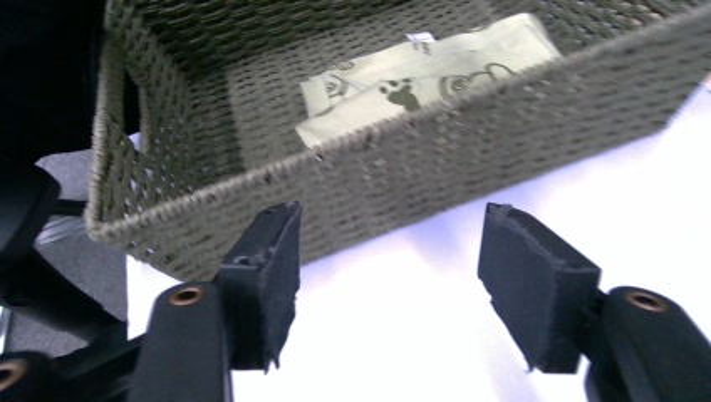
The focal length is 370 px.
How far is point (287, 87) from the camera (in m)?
0.377
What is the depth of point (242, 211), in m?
0.198
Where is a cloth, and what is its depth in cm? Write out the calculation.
Location: (420, 71)
Edge pixels: (308, 109), (542, 27)
Apparent span = sqrt((542 - 308)**2 + (109 - 27)**2) = 248 px
True span ~ 23.1 cm
Depth = focal length * true span / apparent span = 370 * 23.1 / 248 = 34.5 cm
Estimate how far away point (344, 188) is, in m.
0.212
